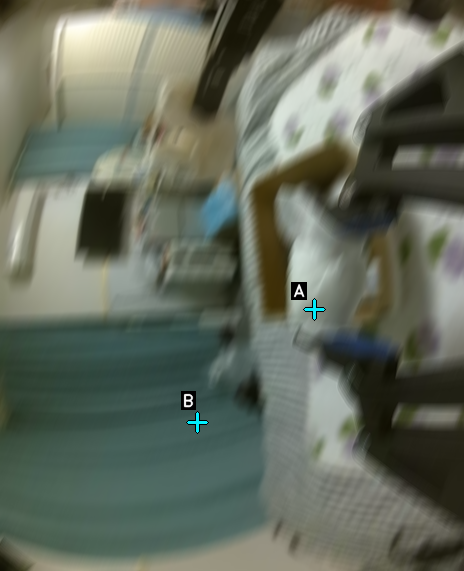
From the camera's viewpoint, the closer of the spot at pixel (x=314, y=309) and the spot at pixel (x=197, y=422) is the spot at pixel (x=314, y=309).
